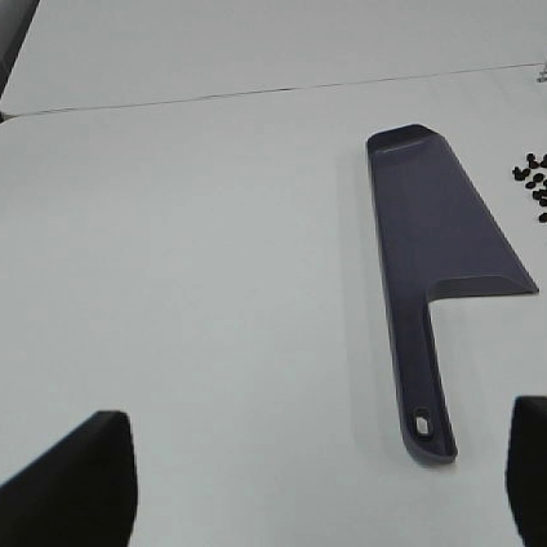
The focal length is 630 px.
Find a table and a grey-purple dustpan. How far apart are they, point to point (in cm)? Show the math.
Table: at (13, 232), depth ≈ 51.4 cm
Grey-purple dustpan: at (434, 259), depth ≈ 47.4 cm
Gap across the image ≈ 33.1 cm
Depth gap = 51.4 − 47.4 = 4.0 cm
Total distance = √(gap across the image² + depth gap²) = √(33.1² + 4.0²) = 33.3 cm
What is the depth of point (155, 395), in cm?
41.0
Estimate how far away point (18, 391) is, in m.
0.416
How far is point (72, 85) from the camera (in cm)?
65.0
